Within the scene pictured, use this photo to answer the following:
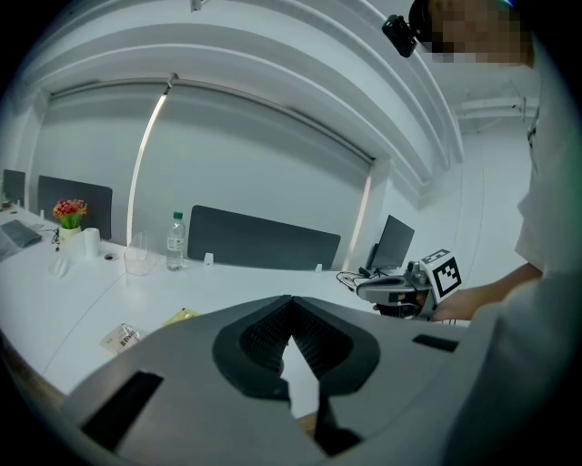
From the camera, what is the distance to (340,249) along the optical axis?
121.2 cm

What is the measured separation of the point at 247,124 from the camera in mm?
722

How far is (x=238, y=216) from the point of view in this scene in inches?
21.98

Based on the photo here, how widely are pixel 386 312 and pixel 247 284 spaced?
466 mm

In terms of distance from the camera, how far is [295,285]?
1.951 feet

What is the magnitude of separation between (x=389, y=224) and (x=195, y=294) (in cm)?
104.3

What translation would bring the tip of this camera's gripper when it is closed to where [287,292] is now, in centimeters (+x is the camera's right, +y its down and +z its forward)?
(-2.1, 20.0, 41.4)

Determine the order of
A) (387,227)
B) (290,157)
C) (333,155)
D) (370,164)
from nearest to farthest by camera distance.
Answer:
(387,227) < (290,157) < (333,155) < (370,164)

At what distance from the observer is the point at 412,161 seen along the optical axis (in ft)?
3.713

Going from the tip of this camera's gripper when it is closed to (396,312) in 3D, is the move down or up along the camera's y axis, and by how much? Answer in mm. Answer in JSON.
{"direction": "down", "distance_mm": 110}

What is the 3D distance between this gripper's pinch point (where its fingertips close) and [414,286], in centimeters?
22.2

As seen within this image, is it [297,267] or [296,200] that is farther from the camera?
[296,200]

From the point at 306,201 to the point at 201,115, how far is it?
35.56 inches

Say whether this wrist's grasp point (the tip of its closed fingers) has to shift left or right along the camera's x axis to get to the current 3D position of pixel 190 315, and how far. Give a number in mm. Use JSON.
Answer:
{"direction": "left", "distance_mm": 264}

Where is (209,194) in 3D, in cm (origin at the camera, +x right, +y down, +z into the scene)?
(-48.4, -21.1, 73.5)

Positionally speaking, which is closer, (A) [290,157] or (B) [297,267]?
(B) [297,267]

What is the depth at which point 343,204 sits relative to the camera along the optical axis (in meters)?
1.123

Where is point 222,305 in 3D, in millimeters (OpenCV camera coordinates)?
(-205, 226, 356)

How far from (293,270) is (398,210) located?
49.07 inches

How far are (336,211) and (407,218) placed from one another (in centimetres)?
100.2

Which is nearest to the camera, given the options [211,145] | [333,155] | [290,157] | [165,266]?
[165,266]

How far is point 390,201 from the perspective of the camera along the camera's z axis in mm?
1085

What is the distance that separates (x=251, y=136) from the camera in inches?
29.51

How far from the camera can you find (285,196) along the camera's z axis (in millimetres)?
913

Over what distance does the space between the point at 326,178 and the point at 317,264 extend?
64.5 cm

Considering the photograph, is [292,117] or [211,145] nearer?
[211,145]

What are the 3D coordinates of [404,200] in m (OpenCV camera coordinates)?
(1.208, -0.311, 1.212)
